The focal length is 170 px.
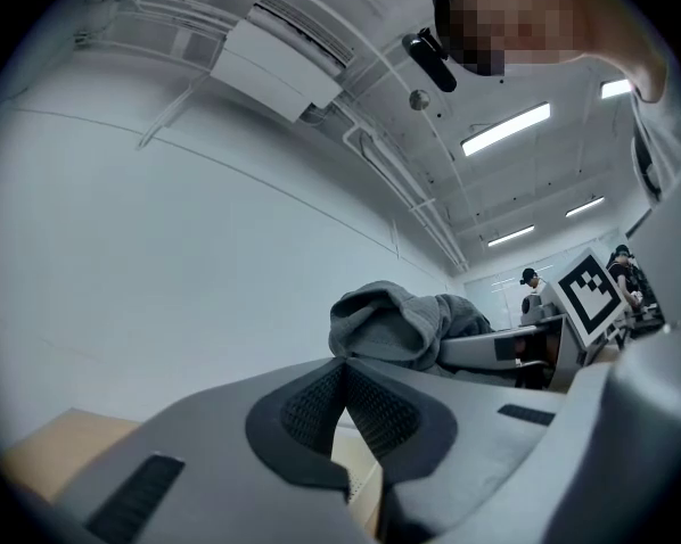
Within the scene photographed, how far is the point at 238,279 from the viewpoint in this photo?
0.828m

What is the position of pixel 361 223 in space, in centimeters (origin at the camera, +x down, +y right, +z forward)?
(-54.4, 23.4, 187.5)

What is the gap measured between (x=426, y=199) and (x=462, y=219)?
2.934 m

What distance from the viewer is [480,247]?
4.541 meters

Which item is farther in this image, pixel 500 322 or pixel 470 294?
pixel 470 294

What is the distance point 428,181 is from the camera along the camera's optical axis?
121.34 inches

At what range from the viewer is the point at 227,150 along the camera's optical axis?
0.949m

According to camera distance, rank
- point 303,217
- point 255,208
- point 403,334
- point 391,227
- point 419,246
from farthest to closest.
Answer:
point 419,246 > point 391,227 > point 303,217 > point 255,208 > point 403,334

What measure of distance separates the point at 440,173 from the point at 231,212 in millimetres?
3661

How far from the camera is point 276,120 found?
1408 millimetres

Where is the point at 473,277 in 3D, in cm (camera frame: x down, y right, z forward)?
(15.8, 419.1, 461.7)

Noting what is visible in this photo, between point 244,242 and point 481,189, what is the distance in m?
4.691

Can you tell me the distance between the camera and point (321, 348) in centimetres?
104.5

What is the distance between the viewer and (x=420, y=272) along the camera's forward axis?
2794mm

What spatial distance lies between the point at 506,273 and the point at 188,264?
6.425 m

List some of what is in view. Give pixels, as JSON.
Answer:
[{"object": "dark grey-green cloth", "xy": [399, 319]}]

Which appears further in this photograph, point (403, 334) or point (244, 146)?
point (244, 146)

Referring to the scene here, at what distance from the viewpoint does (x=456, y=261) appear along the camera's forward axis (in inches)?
158.97
